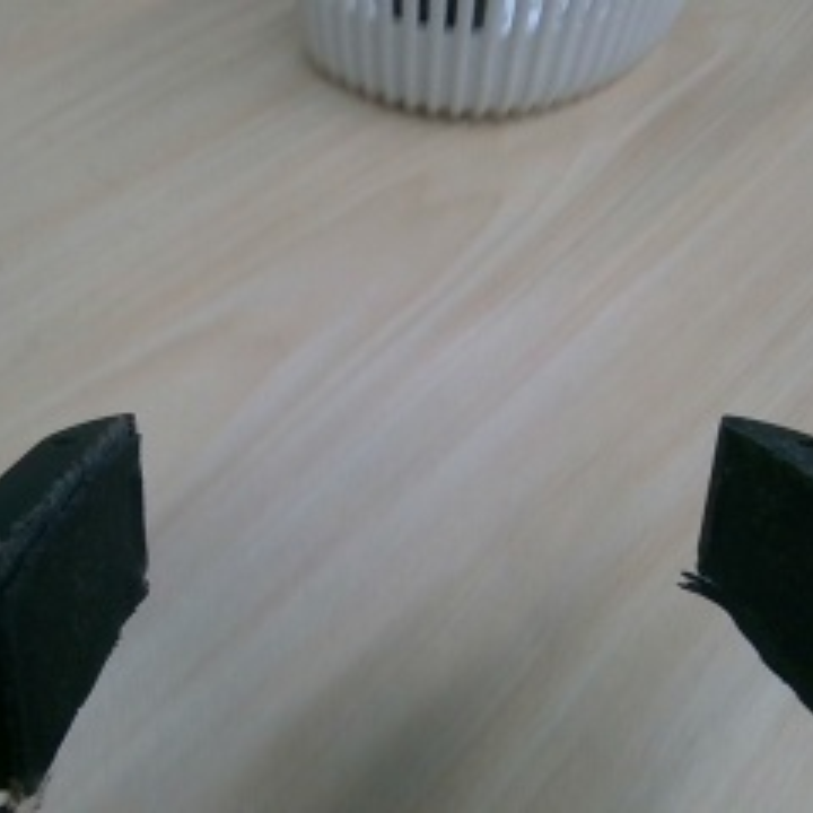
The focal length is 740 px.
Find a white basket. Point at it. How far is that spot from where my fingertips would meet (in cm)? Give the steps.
Where the fingertips would meet: pixel (421, 455), depth ≈ 11.4 cm
White basket: pixel (452, 59), depth ≈ 21.4 cm
Ahead = object depth - fingertip depth = 21.4 - 11.4 = 10.0 cm
Right of the fingertips ≈ 1.8 cm
Down from the fingertips ≈ -10.9 cm
Total distance = √(ahead² + right² + down²) = √(10.0² + 1.8² + (-10.9)²) = 14.9 cm
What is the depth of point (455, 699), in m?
0.141
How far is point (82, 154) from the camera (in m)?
0.232
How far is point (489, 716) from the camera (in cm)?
14.0
